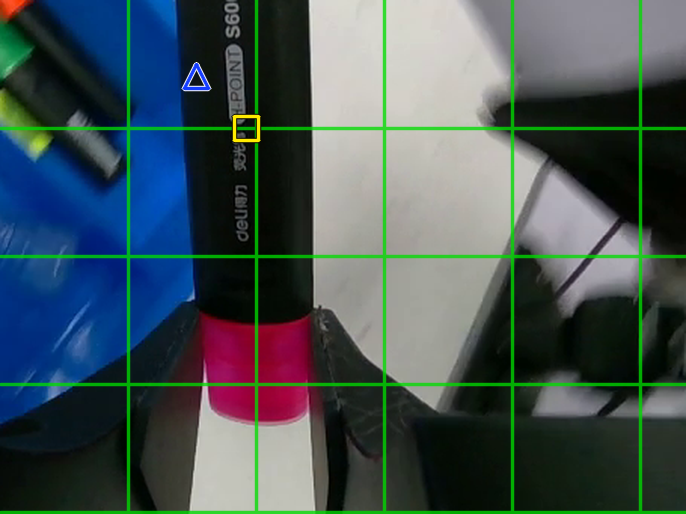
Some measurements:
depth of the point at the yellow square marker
about 11.3 centimeters

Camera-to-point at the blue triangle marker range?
about 11.0 centimeters

